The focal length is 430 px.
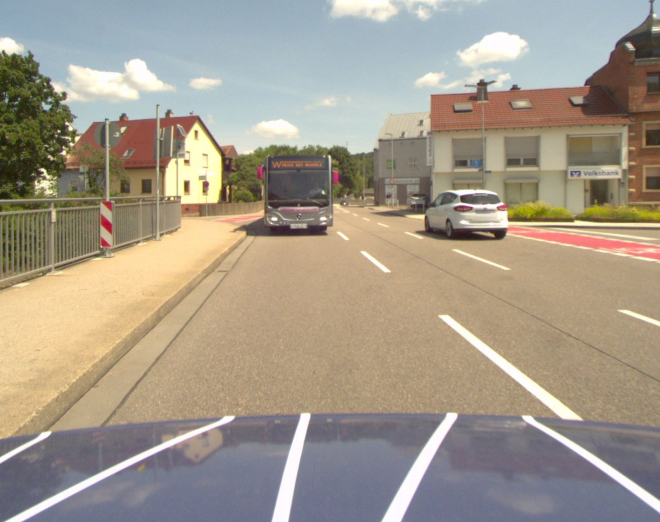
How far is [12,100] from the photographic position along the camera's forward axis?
2453 cm

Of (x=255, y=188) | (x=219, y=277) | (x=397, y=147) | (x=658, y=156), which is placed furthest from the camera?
(x=397, y=147)

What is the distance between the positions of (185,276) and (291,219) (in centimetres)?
765

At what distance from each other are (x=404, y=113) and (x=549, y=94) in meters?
26.7

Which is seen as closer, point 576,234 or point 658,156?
point 576,234

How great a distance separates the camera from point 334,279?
336 inches

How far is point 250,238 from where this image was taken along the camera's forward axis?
16.3 metres

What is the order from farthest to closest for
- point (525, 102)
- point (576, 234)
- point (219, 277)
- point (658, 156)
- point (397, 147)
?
1. point (397, 147)
2. point (525, 102)
3. point (658, 156)
4. point (576, 234)
5. point (219, 277)

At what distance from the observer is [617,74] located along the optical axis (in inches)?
1154

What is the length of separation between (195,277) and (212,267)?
3.86 ft

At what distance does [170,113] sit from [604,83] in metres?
36.6

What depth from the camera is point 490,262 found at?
10.2 metres

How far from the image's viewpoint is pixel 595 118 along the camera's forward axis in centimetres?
2823

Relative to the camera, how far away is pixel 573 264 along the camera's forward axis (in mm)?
9868

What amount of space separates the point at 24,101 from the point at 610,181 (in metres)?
39.0

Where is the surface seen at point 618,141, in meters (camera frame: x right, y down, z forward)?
(19.01, -7.90, 28.83)

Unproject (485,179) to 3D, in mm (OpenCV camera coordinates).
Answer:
(10786, -5682, 30284)

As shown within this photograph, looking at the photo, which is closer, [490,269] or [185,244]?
[490,269]

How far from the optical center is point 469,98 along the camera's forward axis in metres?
33.0

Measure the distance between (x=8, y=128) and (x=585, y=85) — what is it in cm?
3941

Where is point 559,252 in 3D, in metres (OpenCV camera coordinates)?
(6.04, -0.28, 11.91)

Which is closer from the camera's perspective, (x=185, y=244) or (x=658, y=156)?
(x=185, y=244)

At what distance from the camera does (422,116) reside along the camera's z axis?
5498 centimetres
